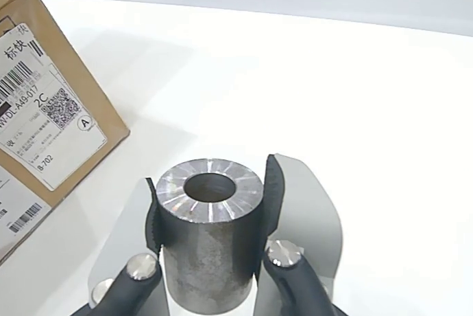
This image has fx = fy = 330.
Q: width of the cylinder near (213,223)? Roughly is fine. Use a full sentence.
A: The width across the cylinder near (213,223) works out to 3 cm.
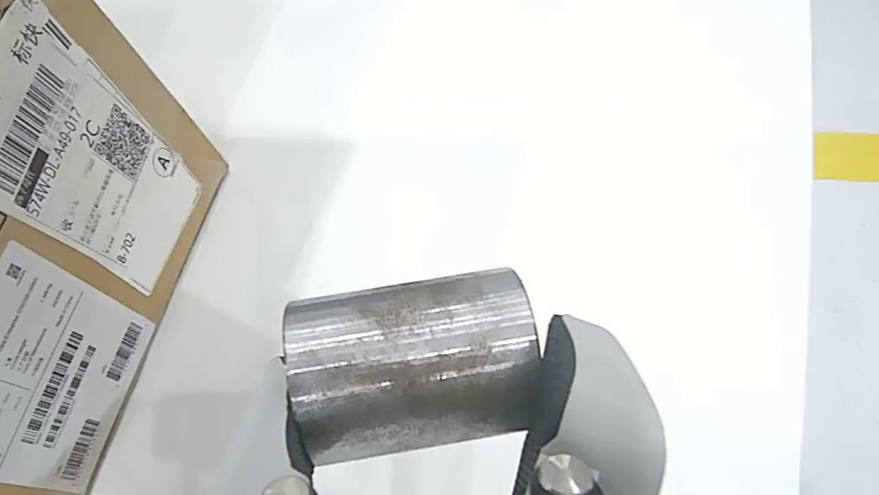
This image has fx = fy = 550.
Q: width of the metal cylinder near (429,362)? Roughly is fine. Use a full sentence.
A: The width across the metal cylinder near (429,362) works out to 3 cm.
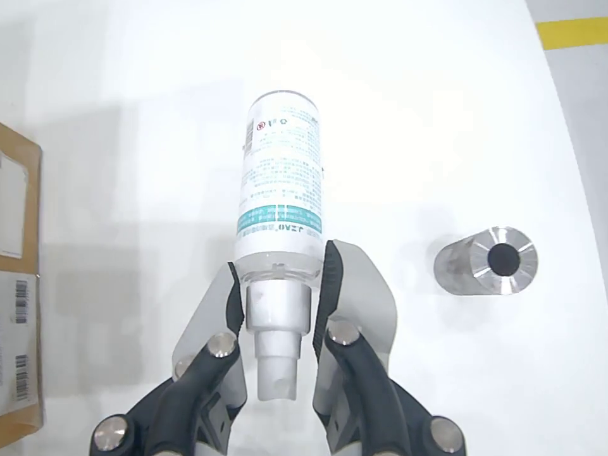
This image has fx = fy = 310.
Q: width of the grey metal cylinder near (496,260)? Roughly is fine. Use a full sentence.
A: The width across the grey metal cylinder near (496,260) works out to 4 cm.
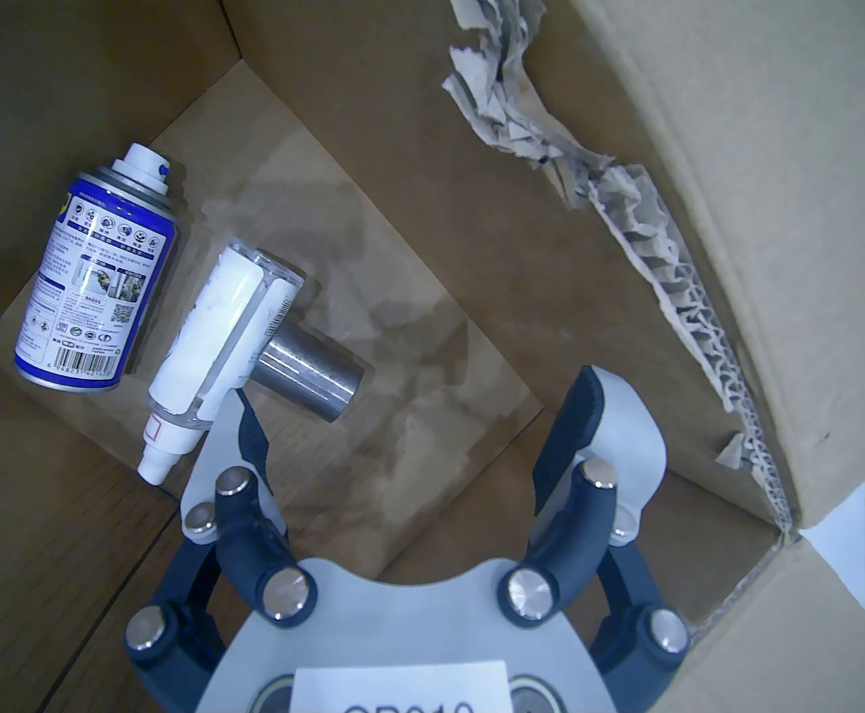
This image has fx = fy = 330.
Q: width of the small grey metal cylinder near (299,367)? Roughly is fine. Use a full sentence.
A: The width across the small grey metal cylinder near (299,367) works out to 4 cm.
